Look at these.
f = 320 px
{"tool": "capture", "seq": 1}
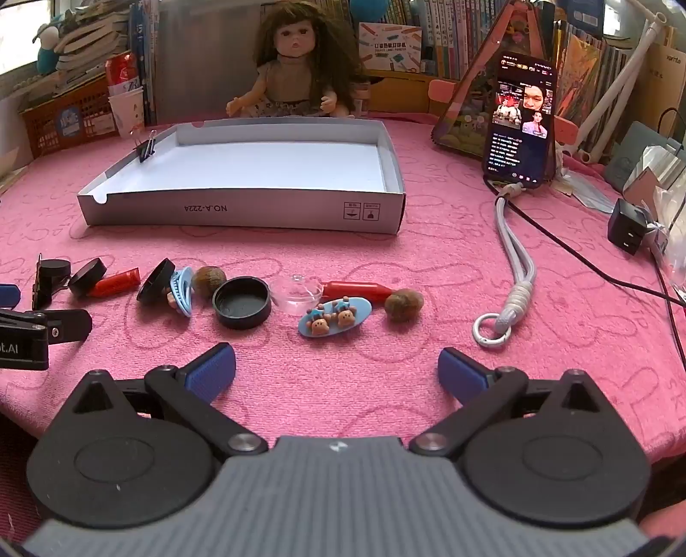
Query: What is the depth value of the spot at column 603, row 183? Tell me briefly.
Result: Around 0.422 metres.
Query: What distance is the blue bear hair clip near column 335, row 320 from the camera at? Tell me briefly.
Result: Depth: 0.167 metres.
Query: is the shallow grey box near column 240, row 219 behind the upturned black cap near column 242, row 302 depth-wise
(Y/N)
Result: Y
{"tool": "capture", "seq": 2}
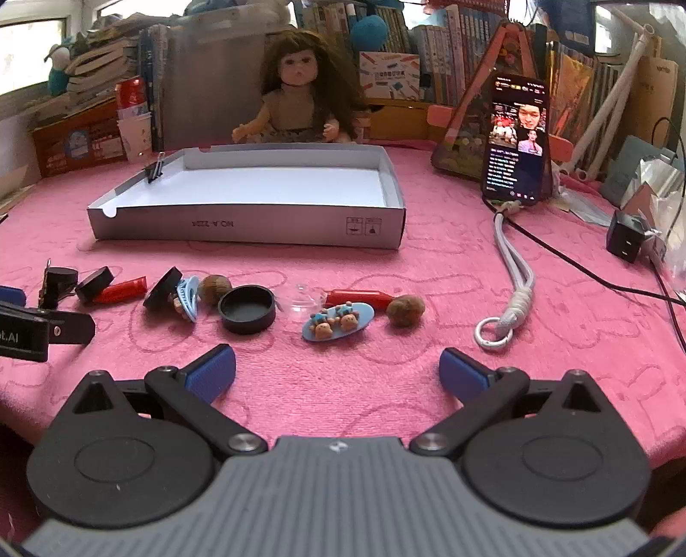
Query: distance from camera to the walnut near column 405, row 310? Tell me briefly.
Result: The depth is 0.176 metres.
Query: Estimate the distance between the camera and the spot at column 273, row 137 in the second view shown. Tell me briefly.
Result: 0.517 metres.
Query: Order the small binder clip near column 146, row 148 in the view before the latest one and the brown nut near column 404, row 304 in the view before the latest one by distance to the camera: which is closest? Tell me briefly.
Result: the brown nut
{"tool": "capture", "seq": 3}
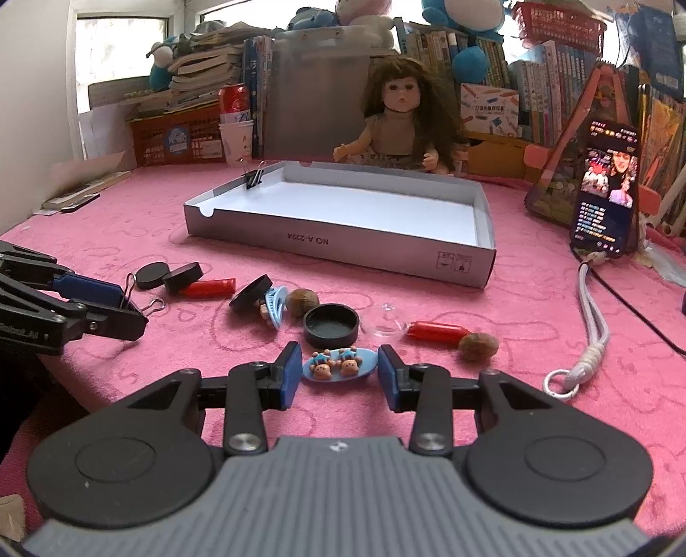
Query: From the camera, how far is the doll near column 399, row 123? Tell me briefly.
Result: It's about 0.500 metres away.
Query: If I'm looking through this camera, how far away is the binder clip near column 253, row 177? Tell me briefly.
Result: I'd say 0.405 metres.
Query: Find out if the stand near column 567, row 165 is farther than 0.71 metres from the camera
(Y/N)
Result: N
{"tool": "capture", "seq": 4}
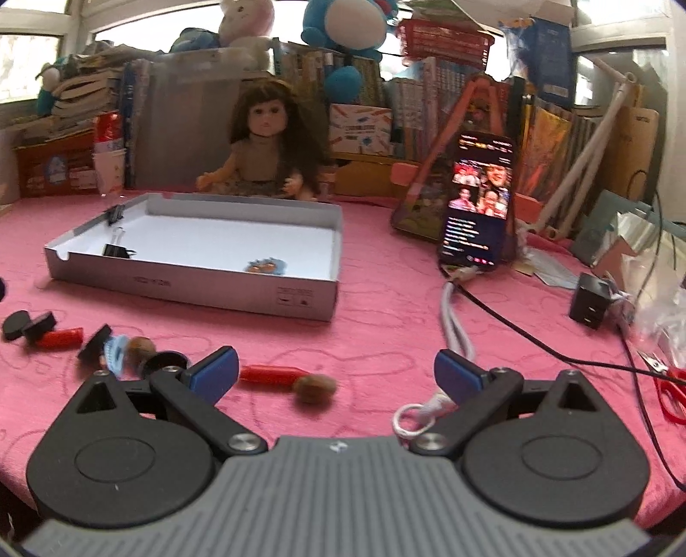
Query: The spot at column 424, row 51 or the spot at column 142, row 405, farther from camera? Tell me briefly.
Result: That's the spot at column 424, row 51.
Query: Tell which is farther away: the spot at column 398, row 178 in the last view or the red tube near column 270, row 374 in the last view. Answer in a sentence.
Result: That would be the spot at column 398, row 178 in the last view.
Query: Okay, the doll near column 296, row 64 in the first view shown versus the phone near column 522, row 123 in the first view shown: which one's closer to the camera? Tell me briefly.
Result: The phone, it seems.
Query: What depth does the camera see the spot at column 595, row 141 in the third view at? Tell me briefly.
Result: Maybe 0.273 metres.
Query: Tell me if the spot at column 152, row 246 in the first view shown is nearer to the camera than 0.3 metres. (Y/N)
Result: Y
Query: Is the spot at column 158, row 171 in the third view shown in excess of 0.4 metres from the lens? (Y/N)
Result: Y
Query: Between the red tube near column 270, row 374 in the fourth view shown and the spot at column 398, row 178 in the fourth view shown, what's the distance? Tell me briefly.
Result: It comes to 0.379 metres.
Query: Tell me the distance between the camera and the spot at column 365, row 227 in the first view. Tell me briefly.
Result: Close to 0.240 metres.
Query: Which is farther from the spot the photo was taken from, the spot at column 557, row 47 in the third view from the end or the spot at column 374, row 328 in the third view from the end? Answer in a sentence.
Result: The spot at column 557, row 47 in the third view from the end lies farther out.
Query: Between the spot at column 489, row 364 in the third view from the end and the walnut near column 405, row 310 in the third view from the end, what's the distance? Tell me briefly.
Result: Looks like 0.057 metres.
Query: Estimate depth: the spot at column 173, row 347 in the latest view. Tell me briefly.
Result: Roughly 0.194 metres.
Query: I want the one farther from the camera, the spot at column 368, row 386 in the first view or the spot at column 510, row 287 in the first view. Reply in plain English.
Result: The spot at column 510, row 287 in the first view, I'd say.
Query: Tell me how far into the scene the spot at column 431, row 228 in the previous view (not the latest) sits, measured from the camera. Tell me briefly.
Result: 0.335 metres, roughly.
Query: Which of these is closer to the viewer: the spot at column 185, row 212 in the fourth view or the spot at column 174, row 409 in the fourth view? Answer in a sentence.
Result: The spot at column 174, row 409 in the fourth view is nearer the lens.
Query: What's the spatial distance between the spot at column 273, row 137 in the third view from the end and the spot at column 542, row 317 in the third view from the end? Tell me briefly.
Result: approx 0.501 metres
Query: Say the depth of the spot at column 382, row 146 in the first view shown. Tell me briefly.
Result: About 0.355 metres from the camera.
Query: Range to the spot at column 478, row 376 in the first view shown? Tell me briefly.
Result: Roughly 0.098 metres.
